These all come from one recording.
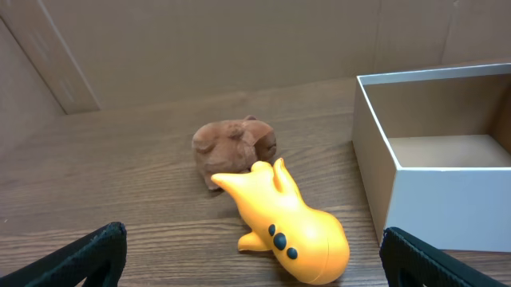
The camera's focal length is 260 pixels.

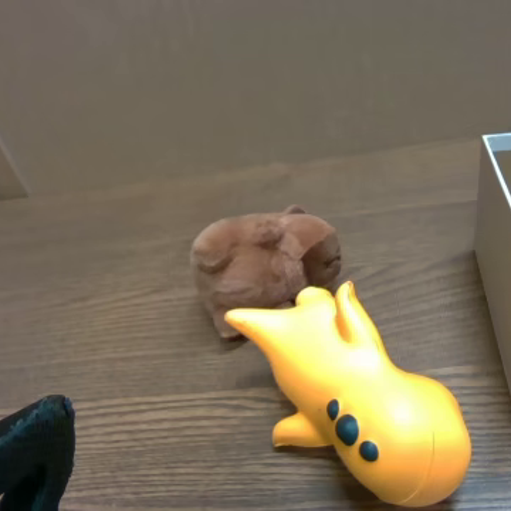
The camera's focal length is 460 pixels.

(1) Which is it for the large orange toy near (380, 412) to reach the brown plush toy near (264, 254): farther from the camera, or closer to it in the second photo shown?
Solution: Farther
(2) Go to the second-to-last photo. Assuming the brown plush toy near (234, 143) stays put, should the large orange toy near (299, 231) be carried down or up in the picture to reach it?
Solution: Up
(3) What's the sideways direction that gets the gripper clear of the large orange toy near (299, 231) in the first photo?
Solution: Left
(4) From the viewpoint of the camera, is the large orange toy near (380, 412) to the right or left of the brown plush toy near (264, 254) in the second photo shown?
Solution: Right
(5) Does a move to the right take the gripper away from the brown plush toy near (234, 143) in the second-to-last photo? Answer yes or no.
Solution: Yes
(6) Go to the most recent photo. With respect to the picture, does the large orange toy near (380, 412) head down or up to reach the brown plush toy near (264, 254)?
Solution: Up
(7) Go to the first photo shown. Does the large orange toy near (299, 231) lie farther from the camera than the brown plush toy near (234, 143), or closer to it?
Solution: Closer
